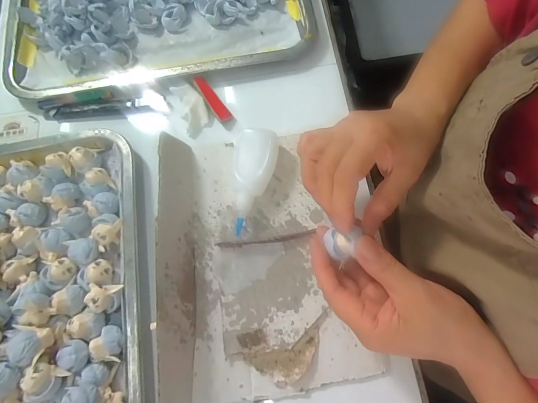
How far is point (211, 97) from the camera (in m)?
0.364
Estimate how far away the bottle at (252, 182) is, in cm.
32.6
